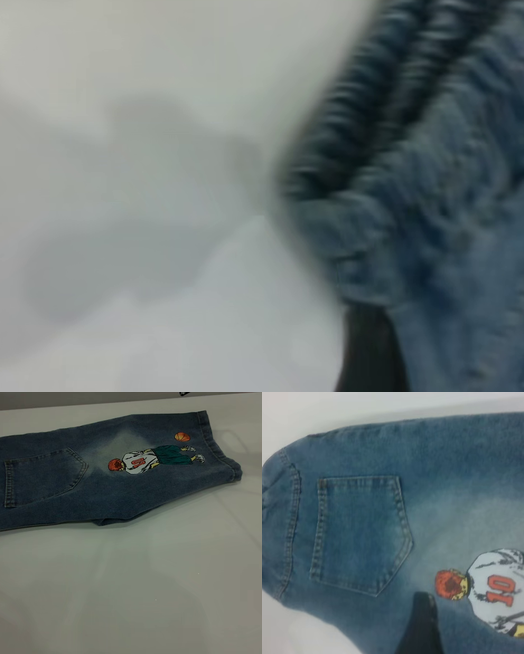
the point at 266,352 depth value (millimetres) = 235
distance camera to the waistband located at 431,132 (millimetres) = 230
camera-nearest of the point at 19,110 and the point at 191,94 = point at 19,110
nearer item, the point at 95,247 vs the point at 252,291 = point at 95,247
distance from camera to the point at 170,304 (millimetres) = 209
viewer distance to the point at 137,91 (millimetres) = 190
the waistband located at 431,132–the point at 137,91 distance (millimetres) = 100
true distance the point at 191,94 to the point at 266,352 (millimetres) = 94
